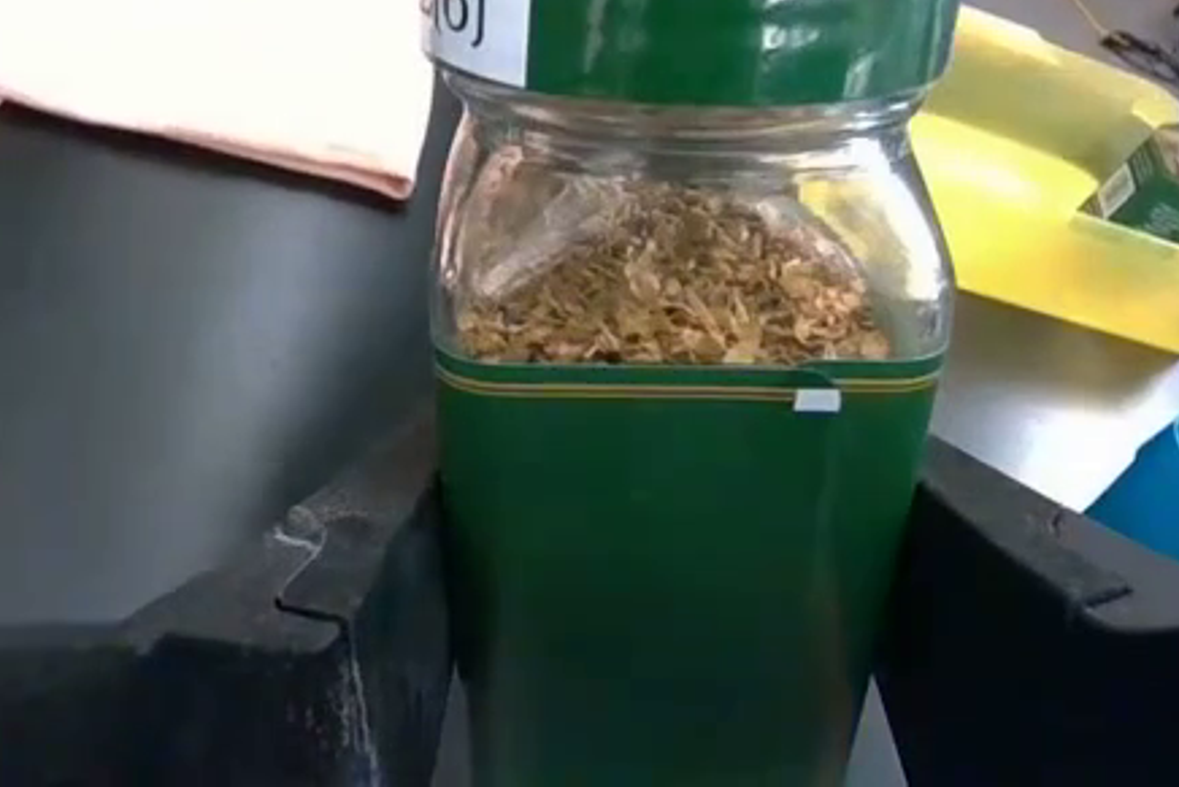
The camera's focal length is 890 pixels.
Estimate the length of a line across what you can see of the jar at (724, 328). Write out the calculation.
Actual span: about 4.4 cm
Edges: (434, 328), (947, 328)
Apparent span = 947 - 434 = 513 px
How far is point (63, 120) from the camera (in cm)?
33.0
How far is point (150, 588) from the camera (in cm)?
23.3
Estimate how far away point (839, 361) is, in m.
0.071
